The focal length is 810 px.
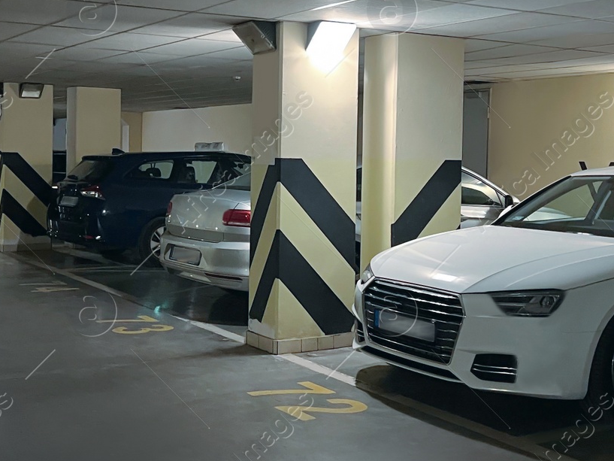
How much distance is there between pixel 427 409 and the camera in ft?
16.3

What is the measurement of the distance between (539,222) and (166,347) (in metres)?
2.86

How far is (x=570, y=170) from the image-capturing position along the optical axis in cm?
1181

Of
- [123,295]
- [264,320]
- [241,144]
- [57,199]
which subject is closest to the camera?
[264,320]

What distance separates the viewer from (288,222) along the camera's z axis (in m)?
6.45

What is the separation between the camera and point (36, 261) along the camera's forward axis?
1080 cm

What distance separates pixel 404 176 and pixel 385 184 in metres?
0.18

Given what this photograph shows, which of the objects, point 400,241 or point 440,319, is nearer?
point 440,319

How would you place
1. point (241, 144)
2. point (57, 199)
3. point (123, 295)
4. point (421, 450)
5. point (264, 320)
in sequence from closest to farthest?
point (421, 450) < point (264, 320) < point (123, 295) < point (57, 199) < point (241, 144)

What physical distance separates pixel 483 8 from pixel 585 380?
2.73m

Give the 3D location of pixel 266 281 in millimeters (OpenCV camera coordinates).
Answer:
(-327, 398, 6471)

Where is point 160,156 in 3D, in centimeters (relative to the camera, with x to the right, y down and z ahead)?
(-185, -93, 1011)

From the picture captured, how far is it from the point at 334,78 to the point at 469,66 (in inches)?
146

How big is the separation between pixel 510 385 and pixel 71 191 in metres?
7.01

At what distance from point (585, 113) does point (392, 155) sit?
5.63 metres

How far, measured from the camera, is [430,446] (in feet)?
14.2

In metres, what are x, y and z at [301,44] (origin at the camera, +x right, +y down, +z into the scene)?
(-0.04, -1.49, 6.44)

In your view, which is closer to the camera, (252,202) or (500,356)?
(500,356)

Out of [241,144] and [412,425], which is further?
[241,144]

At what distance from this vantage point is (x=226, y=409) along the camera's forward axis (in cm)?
481

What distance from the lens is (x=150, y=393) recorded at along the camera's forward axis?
5027 millimetres

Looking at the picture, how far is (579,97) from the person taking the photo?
11.5 meters

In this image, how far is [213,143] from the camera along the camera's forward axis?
19.1 metres
